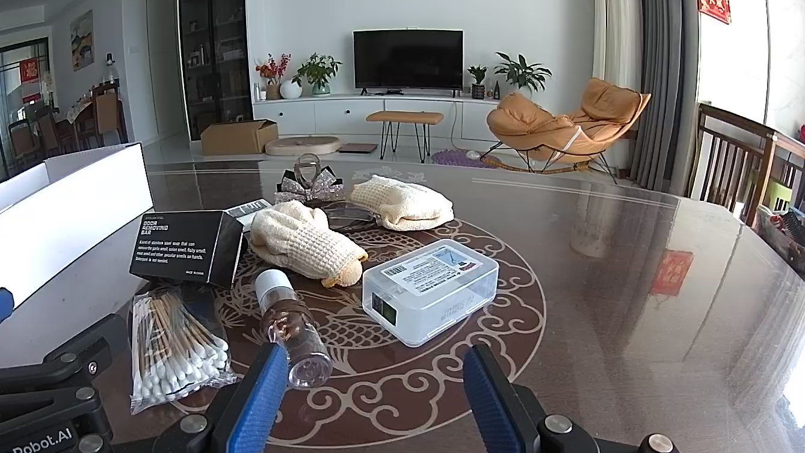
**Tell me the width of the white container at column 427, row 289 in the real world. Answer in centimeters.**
6.3 cm

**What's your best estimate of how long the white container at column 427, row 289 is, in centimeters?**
10.3 cm

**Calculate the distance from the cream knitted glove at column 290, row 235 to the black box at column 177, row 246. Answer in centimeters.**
9.9 cm

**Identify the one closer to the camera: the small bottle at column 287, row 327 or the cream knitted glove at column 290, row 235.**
the small bottle

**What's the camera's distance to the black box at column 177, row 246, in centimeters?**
28.2 cm

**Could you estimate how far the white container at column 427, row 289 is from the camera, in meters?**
0.249 m

